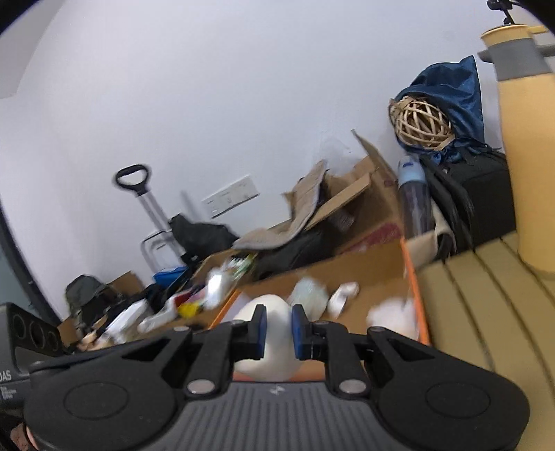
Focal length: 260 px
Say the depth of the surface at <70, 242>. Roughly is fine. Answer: Its depth is about 1424 mm.
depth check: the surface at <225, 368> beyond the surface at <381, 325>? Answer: no
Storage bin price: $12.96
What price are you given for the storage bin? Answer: $12.96
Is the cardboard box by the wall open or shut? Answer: It is open, with its flaps sticking up.
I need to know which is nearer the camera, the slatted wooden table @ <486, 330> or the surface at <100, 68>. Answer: I'd say the slatted wooden table @ <486, 330>.
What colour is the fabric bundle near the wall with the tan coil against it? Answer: The fabric bundle is dark blue.
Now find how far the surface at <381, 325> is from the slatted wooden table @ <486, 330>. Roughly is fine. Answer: It comes to 134 mm.
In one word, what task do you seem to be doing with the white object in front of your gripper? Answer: Picking
